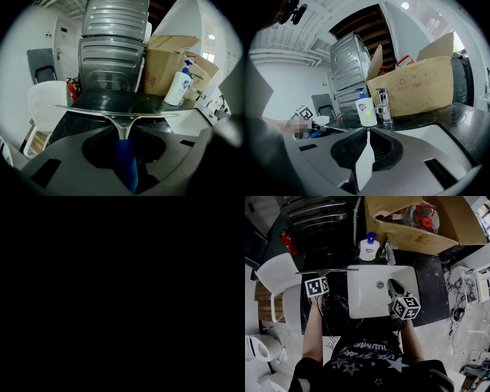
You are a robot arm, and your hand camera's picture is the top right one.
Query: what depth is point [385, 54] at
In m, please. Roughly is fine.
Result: around 1.6 m
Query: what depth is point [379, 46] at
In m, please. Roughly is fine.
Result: around 0.3 m
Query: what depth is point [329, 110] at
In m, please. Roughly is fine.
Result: around 1.8 m
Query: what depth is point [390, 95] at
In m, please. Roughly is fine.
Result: around 0.3 m
